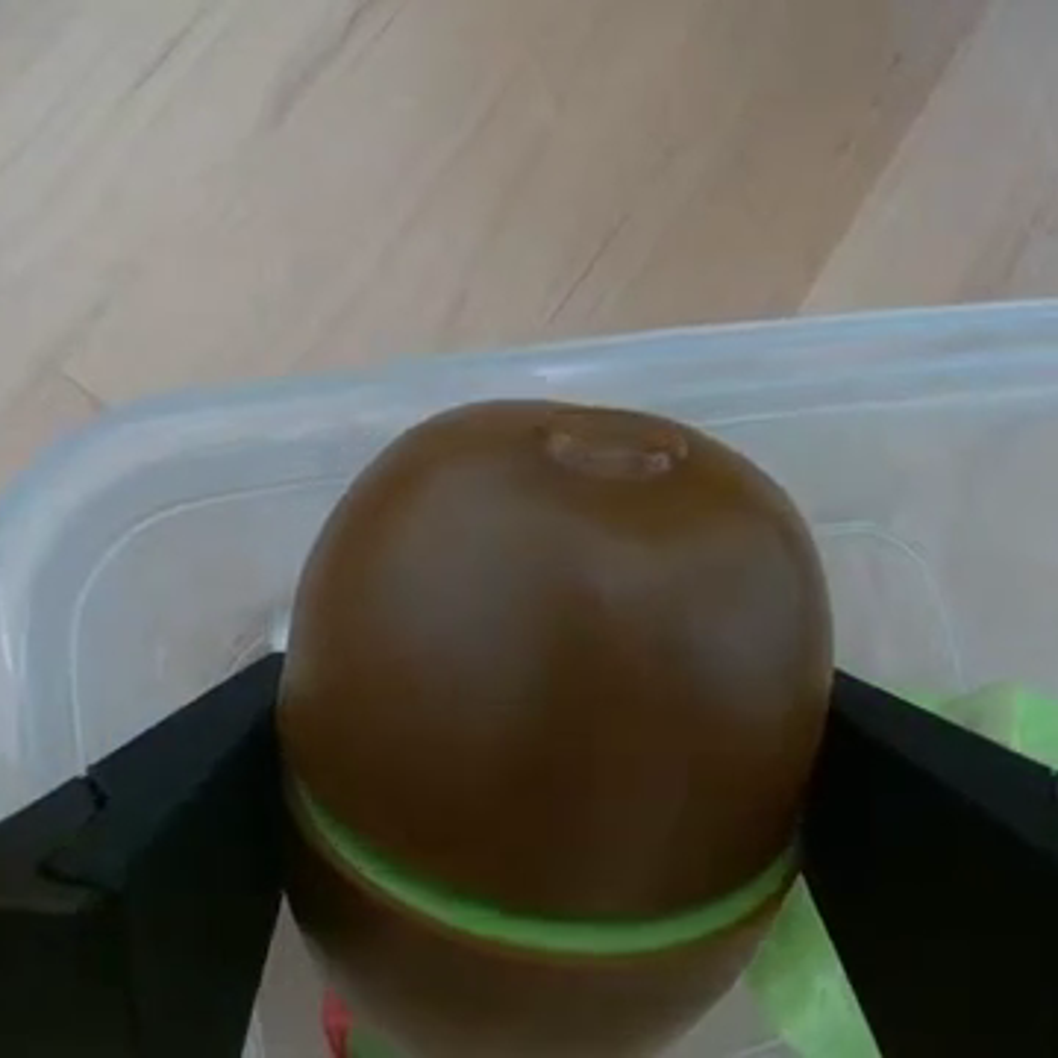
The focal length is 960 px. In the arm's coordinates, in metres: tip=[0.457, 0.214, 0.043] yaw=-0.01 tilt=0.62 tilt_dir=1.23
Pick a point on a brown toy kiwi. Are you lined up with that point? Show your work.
Brown toy kiwi: at (559, 662)
Spot straight below the gripper: (547, 704)
Error right in the image ≈ -0.010 m
Error up in the image ≈ 0.001 m
Image right, in the arm's axes = (cos(yaw), sin(yaw)) = (cos(-0.01), sin(-0.01)) = (1.000, -0.010)
Image up, in the arm's axes = (-sin(yaw), cos(yaw)) = (0.010, 1.000)
Move = error right × image right + error up × image up = -0.010 × (1.000, -0.010) + 0.001 × (0.010, 1.000) = (-0.010, 0.001) m
Goal = tip + move = (0.457, 0.214) + (-0.010, 0.001) = (0.447, 0.215) m
Distance to move = √((-0.010)² + 0.001²) = 0.010 m
Lined up (within 0.02 m)? 0.010 < 0.02, so yes
